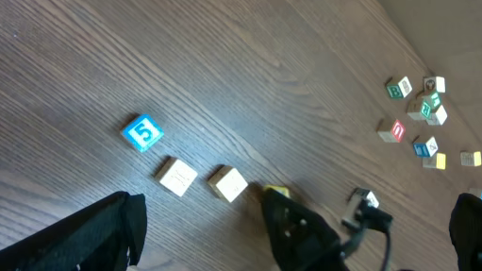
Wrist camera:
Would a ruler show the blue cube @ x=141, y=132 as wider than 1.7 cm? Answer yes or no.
yes
